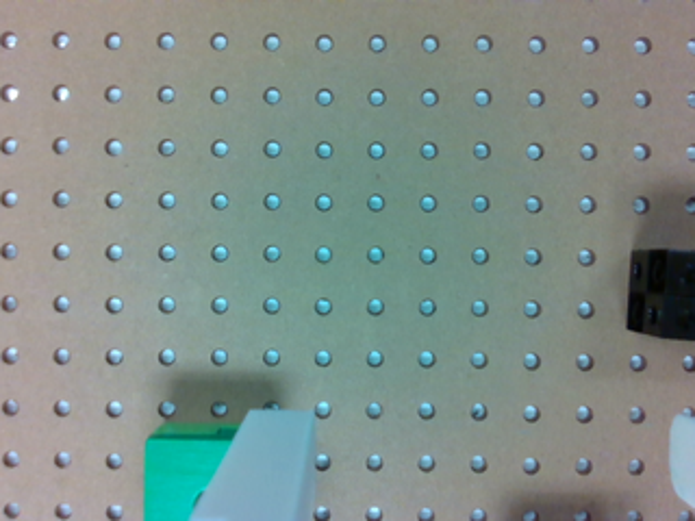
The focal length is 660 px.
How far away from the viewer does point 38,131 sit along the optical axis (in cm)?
31.4

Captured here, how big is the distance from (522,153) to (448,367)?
0.106 meters

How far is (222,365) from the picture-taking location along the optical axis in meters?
0.317

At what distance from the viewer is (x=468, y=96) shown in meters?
0.312

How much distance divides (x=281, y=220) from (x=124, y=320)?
0.087 metres

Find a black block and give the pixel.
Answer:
(663, 287)

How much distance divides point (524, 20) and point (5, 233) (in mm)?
262

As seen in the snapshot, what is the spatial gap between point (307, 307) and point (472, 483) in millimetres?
113

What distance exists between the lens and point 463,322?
312 mm

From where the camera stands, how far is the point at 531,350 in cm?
31.2

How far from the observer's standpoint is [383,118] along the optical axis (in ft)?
1.022

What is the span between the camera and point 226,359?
317 mm

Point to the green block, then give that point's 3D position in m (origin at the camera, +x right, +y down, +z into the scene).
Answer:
(185, 467), at (-0.070, 0.089, 0.286)

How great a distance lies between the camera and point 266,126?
31.3cm

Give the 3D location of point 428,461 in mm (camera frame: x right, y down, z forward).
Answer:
(38, 95, 315)

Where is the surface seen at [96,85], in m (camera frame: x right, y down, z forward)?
(-0.117, -0.081, 0.313)
